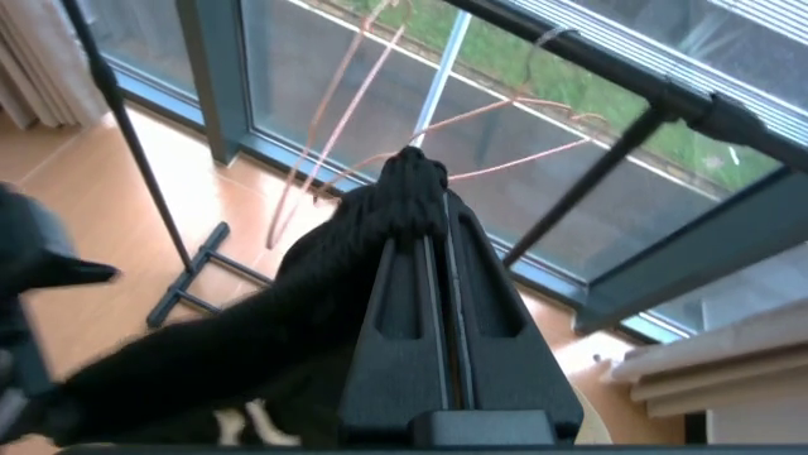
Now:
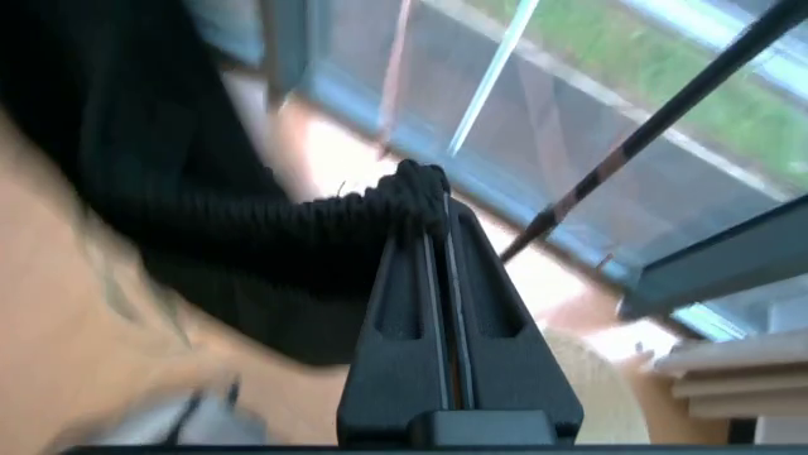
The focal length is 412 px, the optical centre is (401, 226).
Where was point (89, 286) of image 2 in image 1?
hidden
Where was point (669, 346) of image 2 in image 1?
[623, 354]
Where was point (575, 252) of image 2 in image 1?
[525, 273]
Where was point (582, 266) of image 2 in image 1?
[534, 286]
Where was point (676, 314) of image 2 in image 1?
[624, 323]
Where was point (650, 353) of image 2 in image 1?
[607, 362]
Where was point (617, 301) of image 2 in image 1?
[571, 317]
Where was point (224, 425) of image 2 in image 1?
out of view
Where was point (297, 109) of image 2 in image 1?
[245, 163]
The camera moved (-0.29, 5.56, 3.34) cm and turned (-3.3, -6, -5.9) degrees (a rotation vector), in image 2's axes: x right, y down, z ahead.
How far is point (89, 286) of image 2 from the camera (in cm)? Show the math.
Same point in image 1: hidden, so can't triangulate
Depth by eye ~ 113.7 cm
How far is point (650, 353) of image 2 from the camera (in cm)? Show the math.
Same point in image 1: (607, 362)
Lens distortion: small
Corrected for the turn = (607, 362) rotated by (3.3, 6, 5.9) degrees = (644, 367)
Parallax in y = 367 - 353 = 14 px
Pixels from centre = 367 - 226 = 141 px
Depth = (focal length * move down - pixels from centre * move ahead) / parallax = (412 * 5.56 - 141 * 3.34) / 14 = (2290.72 - 470.94) / 14 = 1819.78 / 14 = 130.0 cm
